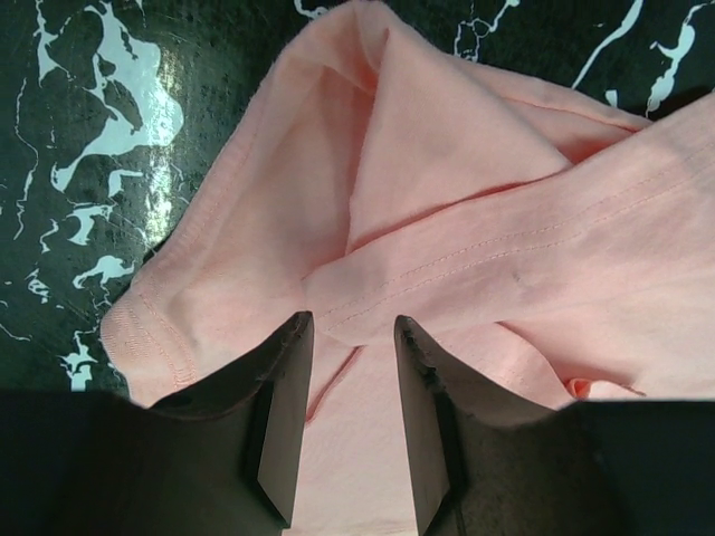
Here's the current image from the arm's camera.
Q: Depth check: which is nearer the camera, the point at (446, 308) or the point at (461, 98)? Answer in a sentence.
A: Depth-wise, of the point at (446, 308) and the point at (461, 98), the nearer is the point at (461, 98).
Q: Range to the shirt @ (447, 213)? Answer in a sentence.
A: The shirt @ (447, 213) is at a depth of 0.155 m.
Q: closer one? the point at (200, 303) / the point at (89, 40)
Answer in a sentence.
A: Out of the point at (200, 303) and the point at (89, 40), closest to the camera is the point at (89, 40).
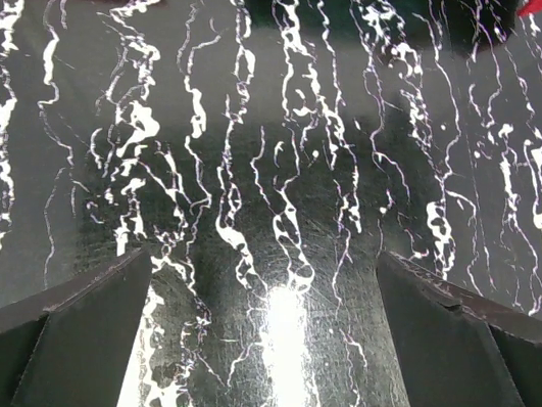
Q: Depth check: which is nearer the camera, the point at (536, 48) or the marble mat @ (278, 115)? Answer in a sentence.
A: Depth-wise, of the point at (536, 48) and the marble mat @ (278, 115), the nearer is the marble mat @ (278, 115).
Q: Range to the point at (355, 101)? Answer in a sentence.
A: The point at (355, 101) is at a depth of 0.434 m.
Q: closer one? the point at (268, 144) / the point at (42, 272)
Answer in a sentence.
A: Out of the point at (268, 144) and the point at (42, 272), closest to the camera is the point at (42, 272).
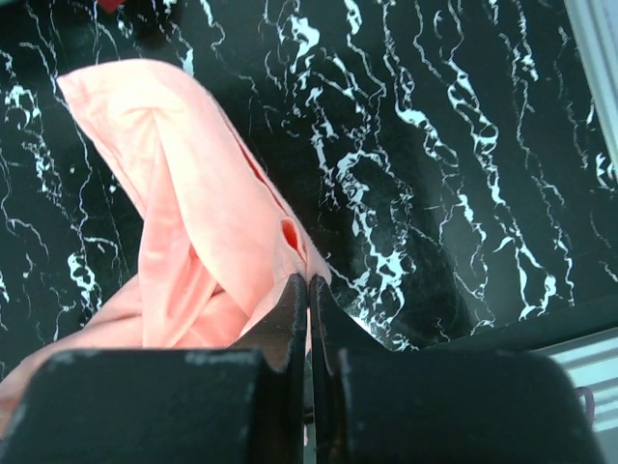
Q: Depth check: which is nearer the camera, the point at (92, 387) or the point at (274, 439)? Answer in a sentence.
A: Depth-wise, of the point at (92, 387) and the point at (274, 439), the nearer is the point at (92, 387).
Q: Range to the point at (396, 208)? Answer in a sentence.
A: The point at (396, 208) is at a depth of 0.389 m.
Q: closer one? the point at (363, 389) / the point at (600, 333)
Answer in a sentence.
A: Out of the point at (363, 389) and the point at (600, 333), closest to the camera is the point at (363, 389).
